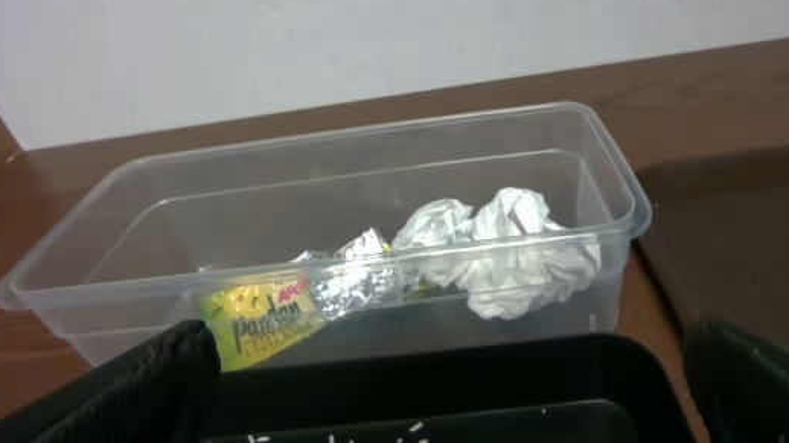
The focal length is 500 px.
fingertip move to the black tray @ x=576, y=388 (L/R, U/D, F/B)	right: 2.6 in, then down: 5.4 in, then forward: 4.1 in
